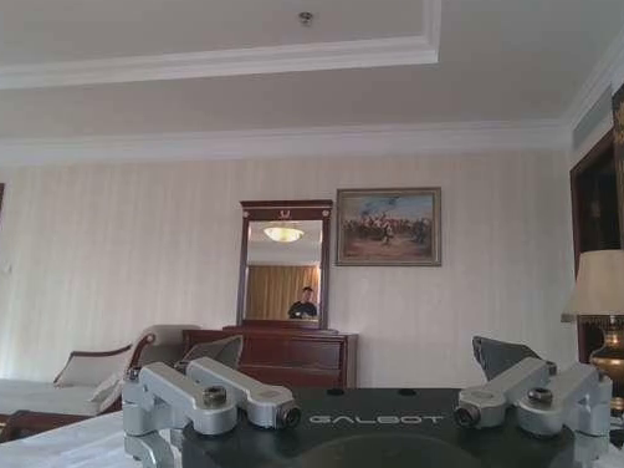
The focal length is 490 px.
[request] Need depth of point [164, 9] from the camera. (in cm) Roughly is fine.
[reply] 264cm.
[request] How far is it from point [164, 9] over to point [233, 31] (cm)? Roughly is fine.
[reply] 38cm.
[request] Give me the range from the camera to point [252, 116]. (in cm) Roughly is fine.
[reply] 370cm.
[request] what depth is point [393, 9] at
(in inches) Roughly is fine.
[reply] 100in.
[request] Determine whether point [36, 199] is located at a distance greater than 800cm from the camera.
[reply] Nope.
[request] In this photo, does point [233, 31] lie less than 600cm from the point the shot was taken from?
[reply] Yep.
